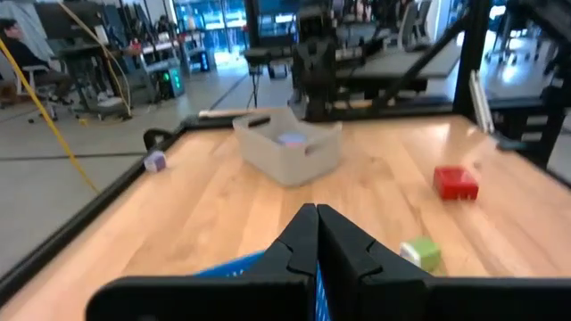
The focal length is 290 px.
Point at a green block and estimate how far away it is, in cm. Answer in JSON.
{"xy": [419, 250], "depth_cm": 30.8}
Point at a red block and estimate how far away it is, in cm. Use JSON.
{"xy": [455, 182], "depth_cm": 41.5}
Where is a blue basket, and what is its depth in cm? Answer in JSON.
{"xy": [233, 268], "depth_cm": 28.1}
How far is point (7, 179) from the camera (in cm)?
259.9
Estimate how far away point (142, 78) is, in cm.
436.8
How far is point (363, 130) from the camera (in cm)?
69.9
